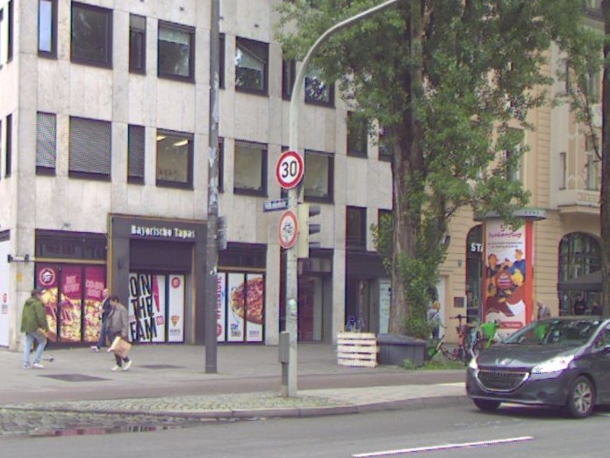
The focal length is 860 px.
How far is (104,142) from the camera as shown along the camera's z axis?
85.4 ft

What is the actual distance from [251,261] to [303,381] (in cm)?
1377

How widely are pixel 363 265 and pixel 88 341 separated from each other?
12083 mm

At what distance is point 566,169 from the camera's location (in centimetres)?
4102

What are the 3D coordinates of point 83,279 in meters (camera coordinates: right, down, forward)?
(-6.61, 1.43, 25.30)

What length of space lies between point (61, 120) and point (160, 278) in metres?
5.86

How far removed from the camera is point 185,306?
27.9 m

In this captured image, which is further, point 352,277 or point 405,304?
point 352,277

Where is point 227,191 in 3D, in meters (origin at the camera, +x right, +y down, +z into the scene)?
(-2.62, -1.23, 29.12)

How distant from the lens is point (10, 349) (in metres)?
22.3

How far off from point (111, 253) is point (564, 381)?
15589 mm

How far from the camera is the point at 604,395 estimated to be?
14056 millimetres

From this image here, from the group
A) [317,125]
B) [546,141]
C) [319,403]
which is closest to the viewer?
[319,403]

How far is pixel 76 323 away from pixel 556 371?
15530mm

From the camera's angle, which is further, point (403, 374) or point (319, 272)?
point (319, 272)

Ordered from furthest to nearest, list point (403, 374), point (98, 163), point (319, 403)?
point (98, 163) > point (403, 374) > point (319, 403)

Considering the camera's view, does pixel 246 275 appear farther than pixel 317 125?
No

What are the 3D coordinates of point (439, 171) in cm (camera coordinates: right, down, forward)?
(308, -128, 2209)

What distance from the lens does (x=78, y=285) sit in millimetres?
25105

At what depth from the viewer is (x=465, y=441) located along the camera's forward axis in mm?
9971

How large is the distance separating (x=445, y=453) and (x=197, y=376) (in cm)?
782

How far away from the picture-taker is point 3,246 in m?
24.3

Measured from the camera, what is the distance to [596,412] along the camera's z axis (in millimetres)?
13563
